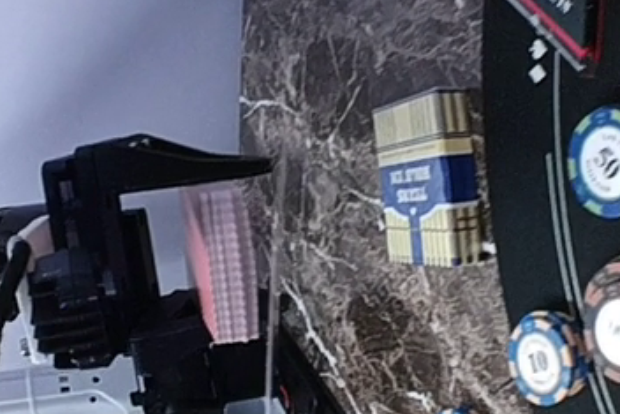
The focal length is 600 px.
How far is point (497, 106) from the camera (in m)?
0.27
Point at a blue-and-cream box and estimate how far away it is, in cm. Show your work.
Position in the image: (423, 133)
Opposite edges: (418, 96), (439, 265)
Apparent span = √((439 - 418)² + (265 - 96)²) = 170 px
Physical span ≈ 8.8 cm
Distance = focal length × physical span / apparent span = 600 × 8.8 / 170 = 31.1 cm
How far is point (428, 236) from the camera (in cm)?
30.6
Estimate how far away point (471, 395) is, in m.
0.30
